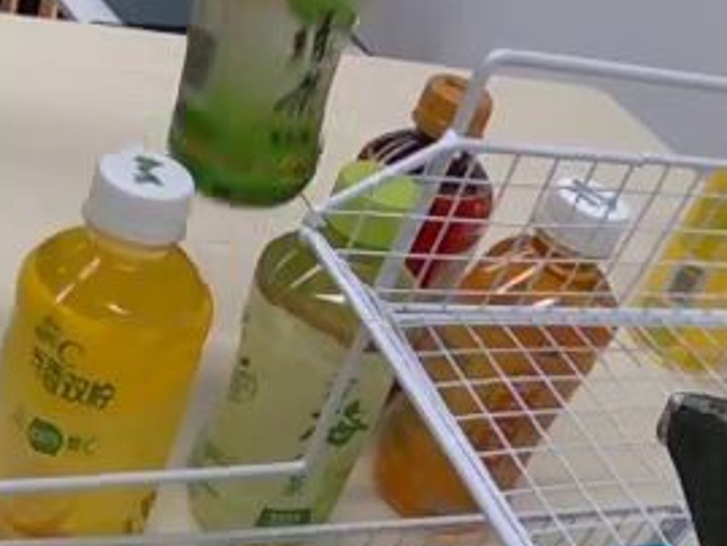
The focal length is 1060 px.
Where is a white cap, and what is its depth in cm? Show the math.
Position in the image: (141, 190)
Edge pixels: (94, 184), (188, 207)
Apparent size = sqrt((188 - 94)**2 + (207 - 184)**2) = 97 px
Real size ~ 2.8 cm
Depth = focal length * real size / apparent size = 1060 * 2.8 / 97 = 30.6 cm
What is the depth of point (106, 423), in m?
0.325
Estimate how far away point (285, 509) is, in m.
0.391
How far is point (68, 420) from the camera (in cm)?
32.3
